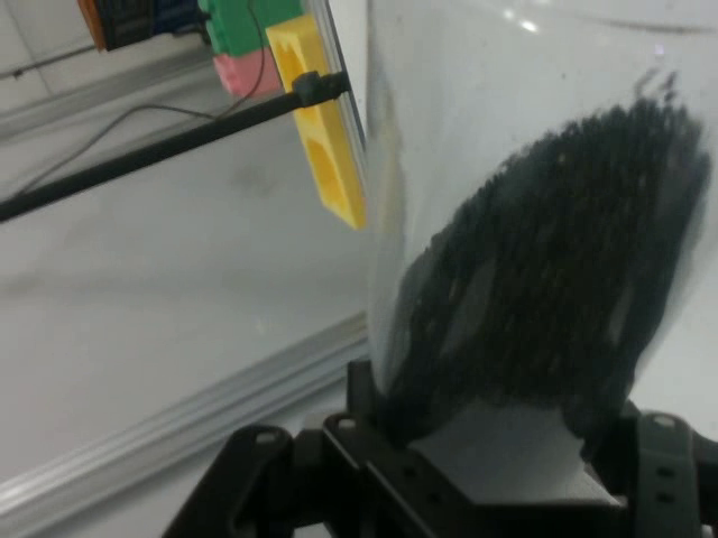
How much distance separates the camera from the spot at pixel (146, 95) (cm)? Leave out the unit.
242.4
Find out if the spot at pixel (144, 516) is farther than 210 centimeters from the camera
no
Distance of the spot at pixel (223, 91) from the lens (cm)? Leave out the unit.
228.2
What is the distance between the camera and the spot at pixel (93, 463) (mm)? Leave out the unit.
899
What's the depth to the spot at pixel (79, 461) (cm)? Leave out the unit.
90.5
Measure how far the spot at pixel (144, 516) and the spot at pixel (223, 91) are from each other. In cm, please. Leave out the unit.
168.7
